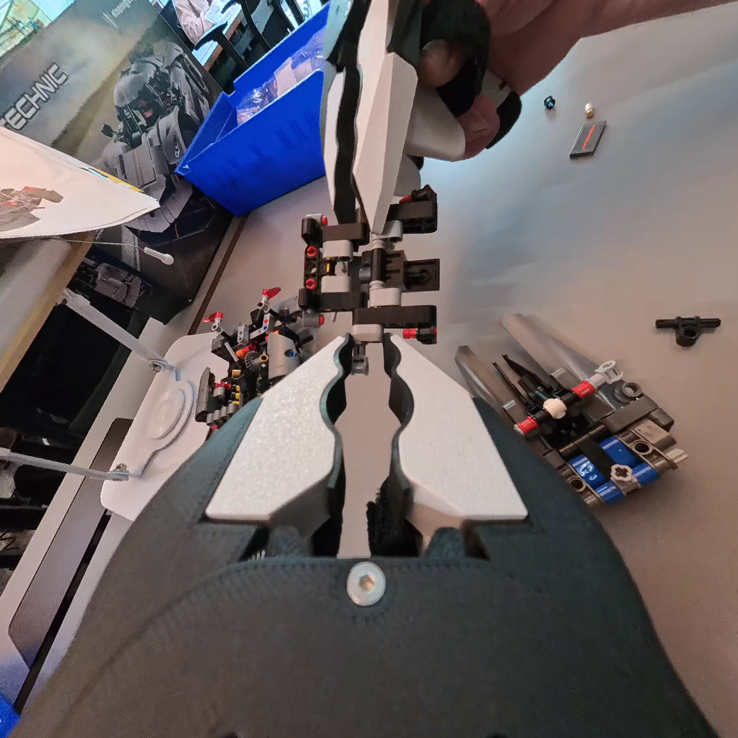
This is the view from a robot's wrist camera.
Between the spot at pixel <577, 436> and the spot at pixel <21, 0>, the nearer to the camera turns out to be the spot at pixel <577, 436>.
As the crow flies, the spot at pixel <277, 449> to the spot at pixel <577, 436> is 15.3 cm.
The real-world distance between the spot at pixel <215, 60> and the spot at pixel <596, 65> is approximately 243.0 cm.
The real-world distance between the spot at pixel <727, 630> and the spot at pixel <21, 0> is approximately 411.1 cm.
The range from the camera to the spot at pixel <215, 60> is 180.8 cm.
From where the picture was taken, the spot at pixel <309, 465> is about 7.3 cm away.
From the viewpoint of this photo, the spot at pixel <596, 65> is 27.4 cm away.
